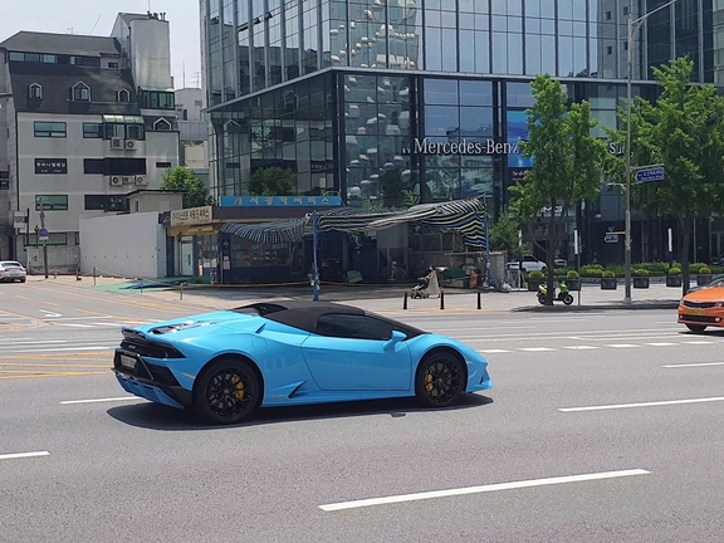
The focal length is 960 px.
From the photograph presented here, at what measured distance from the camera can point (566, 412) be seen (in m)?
11.2

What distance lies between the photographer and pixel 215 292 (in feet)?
156

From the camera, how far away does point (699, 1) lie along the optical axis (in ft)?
231

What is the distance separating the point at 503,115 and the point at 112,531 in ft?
191

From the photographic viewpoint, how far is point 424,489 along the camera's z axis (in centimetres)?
761

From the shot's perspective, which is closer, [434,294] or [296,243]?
[434,294]

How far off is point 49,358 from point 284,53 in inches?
1896

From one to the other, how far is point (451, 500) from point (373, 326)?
13.8ft

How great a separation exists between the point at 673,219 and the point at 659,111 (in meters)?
33.1

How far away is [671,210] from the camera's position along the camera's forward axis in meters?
38.9

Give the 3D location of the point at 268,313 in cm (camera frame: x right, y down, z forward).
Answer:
(-108, 49, 1118)

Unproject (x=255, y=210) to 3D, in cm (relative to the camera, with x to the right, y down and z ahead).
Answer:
(-547, -314, 4973)

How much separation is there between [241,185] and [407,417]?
187 feet

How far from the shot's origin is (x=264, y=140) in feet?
210

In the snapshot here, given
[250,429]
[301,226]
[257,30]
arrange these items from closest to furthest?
1. [250,429]
2. [301,226]
3. [257,30]

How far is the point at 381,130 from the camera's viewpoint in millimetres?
59373

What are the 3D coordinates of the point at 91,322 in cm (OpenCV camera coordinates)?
(-845, 159, 3010)

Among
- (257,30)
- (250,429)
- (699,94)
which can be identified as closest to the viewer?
(250,429)

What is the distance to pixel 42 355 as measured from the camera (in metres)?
17.9

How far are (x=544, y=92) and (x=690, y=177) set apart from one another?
667 cm

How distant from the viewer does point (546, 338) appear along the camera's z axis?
21.4 meters

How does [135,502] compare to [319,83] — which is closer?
[135,502]

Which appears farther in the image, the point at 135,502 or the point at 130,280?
the point at 130,280
